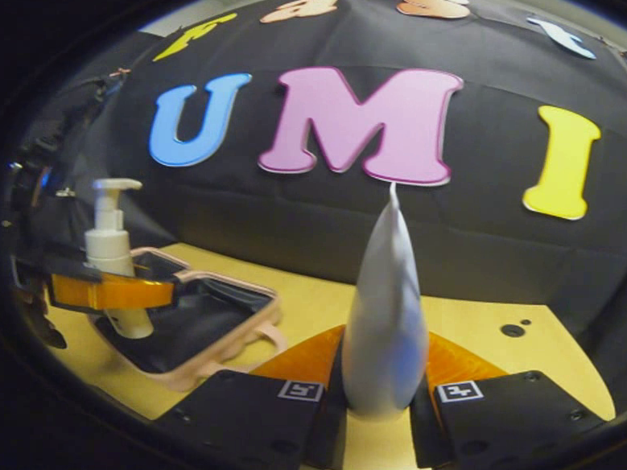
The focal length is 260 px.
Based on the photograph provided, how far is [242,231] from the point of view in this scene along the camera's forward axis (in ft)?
1.97

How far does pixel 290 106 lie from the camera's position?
46.0 centimetres

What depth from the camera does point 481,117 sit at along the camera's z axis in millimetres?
338

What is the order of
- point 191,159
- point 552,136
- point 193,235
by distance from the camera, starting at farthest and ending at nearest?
point 193,235 > point 191,159 > point 552,136

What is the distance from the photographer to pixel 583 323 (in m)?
0.34

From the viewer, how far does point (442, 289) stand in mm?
473

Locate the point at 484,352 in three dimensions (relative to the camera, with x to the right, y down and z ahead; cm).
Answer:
(26.2, 22.4, 30.3)

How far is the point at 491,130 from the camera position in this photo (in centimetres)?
33.8

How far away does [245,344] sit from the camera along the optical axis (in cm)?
32.0

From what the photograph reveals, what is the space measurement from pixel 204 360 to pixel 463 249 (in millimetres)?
472

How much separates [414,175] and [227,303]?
43.1cm

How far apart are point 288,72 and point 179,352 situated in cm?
60.0

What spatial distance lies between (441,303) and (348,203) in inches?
12.04

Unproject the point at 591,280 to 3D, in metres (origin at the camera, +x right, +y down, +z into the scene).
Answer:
(0.625, 0.129, 0.309)

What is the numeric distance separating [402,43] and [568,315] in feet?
2.69

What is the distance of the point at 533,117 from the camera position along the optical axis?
0.29 meters

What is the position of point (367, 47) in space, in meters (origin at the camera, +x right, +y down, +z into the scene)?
(0.075, -0.430, 0.378)

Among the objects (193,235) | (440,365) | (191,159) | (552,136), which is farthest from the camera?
(193,235)

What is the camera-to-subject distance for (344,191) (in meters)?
0.47

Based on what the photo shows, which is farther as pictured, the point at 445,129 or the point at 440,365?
the point at 445,129

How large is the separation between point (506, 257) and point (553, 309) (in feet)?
0.76

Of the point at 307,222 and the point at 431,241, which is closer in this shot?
the point at 431,241

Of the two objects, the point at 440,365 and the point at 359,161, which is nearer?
the point at 440,365
